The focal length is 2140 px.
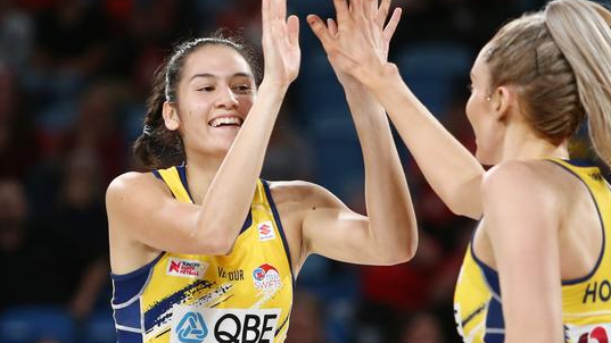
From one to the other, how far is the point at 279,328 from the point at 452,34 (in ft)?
36.0

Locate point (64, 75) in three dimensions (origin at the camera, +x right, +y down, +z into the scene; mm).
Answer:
(-2197, -876, 19506)

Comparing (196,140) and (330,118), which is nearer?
(196,140)

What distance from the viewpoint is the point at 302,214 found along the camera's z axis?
7.25 m

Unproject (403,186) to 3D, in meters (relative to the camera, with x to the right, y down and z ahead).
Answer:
(0.32, 0.05, 6.91)

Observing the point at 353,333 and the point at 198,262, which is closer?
the point at 198,262

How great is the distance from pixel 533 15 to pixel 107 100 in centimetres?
1245

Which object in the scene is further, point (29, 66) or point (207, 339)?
point (29, 66)

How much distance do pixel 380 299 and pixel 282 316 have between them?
25.4ft

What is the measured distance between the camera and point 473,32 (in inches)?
683

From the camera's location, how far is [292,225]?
7176 millimetres

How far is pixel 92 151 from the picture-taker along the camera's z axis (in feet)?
55.2

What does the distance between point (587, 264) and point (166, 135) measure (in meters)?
2.95

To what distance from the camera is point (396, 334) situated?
13.6 meters

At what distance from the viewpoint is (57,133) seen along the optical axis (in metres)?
18.4

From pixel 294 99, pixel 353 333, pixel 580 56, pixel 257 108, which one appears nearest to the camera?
pixel 580 56

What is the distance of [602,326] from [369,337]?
9157 millimetres

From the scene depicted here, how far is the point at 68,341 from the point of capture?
1512cm

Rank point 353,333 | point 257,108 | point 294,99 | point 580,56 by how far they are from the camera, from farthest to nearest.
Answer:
point 294,99, point 353,333, point 257,108, point 580,56

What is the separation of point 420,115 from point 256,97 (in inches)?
30.9

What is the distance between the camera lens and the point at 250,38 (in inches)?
693

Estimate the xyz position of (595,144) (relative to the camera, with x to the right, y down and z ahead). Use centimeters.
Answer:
(69, -6, 506)

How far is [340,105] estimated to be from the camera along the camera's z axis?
59.3 feet
